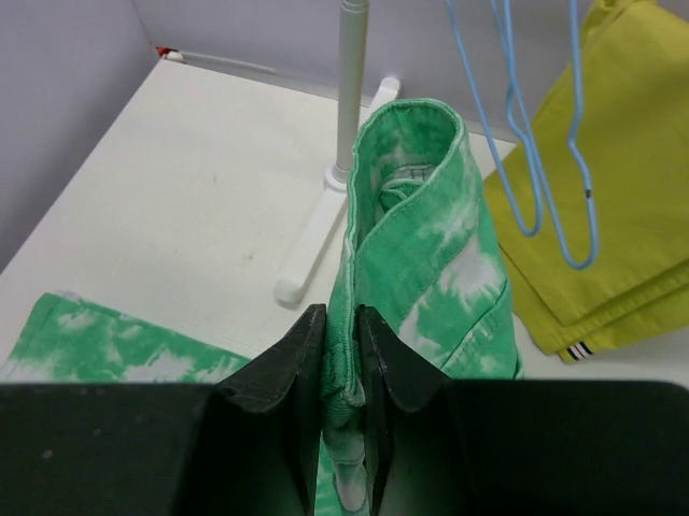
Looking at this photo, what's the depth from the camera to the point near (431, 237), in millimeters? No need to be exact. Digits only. 185
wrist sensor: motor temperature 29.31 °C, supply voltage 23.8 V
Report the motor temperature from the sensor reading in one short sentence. The motor temperature is 29.31 °C.
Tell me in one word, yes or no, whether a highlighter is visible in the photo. No
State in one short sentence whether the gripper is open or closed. The gripper is closed on a piece of fabric.
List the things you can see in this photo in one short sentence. There is green and white patterned fabric, yellow fabric, blue bent wire, a pale pole on a base, a white surface and a black gripper.
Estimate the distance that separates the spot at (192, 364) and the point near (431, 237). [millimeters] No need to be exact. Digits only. 364
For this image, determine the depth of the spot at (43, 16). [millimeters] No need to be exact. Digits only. 514
